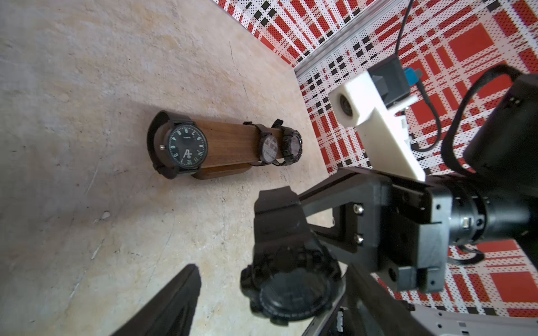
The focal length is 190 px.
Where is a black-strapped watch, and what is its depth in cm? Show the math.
Pixel: (178, 148)
Edges: (168, 111), (184, 173)
Size in the image = √((184 − 168)² + (173 − 111)²) = 64 px
Real size ≈ 5.7 cm
Distance from the camera = focal length × real size ÷ size in the image = 190 × 5.7 ÷ 64 = 16.9 cm
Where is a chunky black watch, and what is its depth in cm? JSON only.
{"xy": [268, 145], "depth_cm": 27.6}
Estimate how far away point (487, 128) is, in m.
0.14
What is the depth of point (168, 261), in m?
0.21
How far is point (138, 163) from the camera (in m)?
0.22
